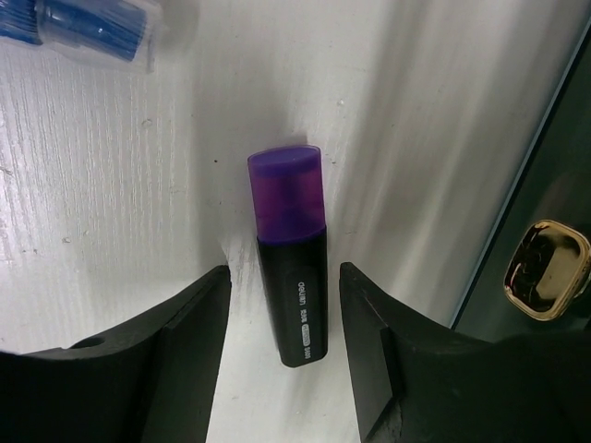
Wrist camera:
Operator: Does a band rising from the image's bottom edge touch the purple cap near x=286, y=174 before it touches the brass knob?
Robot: no
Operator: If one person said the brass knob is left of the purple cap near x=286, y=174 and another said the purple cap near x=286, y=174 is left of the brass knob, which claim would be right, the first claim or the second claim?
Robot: the second claim
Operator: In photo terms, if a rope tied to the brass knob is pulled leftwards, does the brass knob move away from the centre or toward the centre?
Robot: toward the centre
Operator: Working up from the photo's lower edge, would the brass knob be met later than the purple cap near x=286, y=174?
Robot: no
